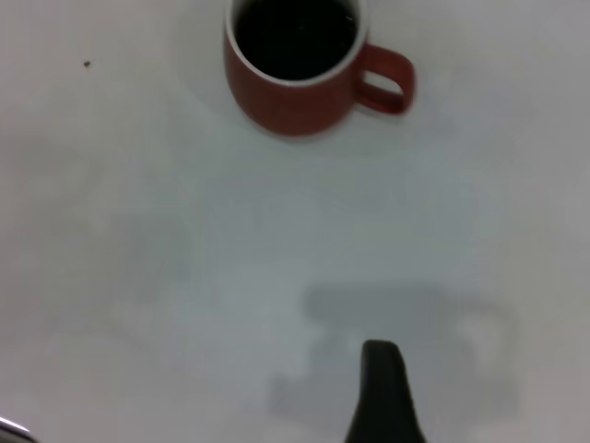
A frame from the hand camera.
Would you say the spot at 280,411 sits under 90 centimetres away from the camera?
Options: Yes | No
Yes
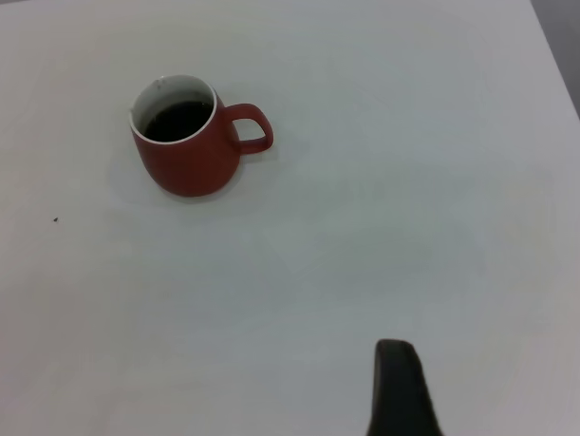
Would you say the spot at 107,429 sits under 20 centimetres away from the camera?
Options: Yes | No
No
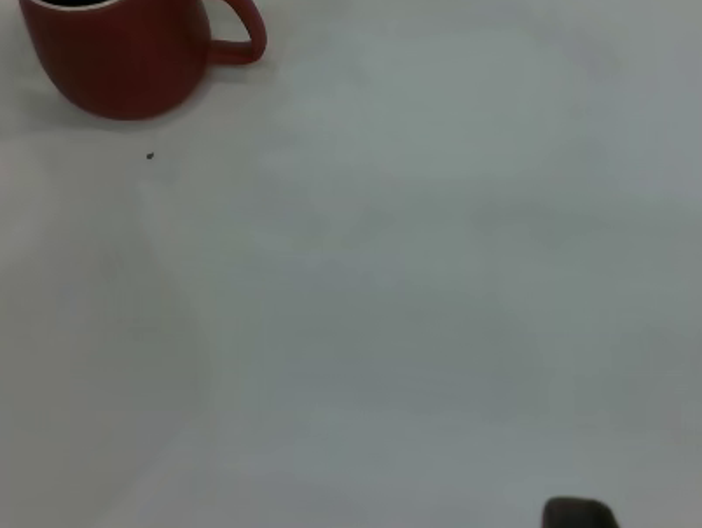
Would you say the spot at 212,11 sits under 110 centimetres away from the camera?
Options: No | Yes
Yes
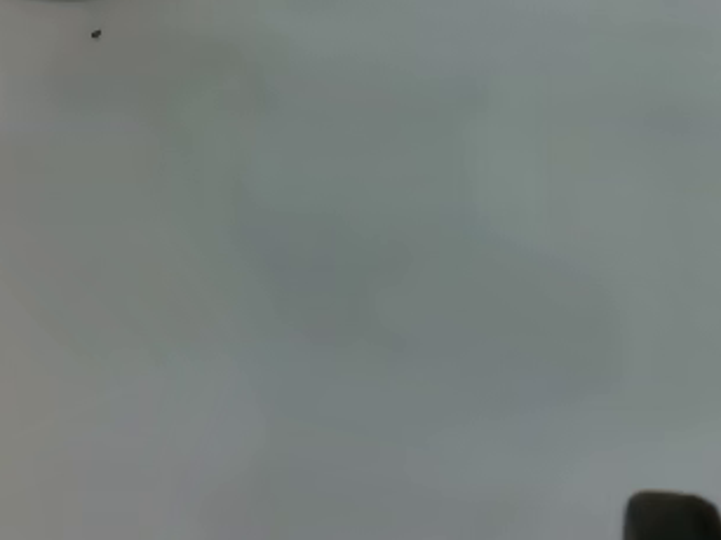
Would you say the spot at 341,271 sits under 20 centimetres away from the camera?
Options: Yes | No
No
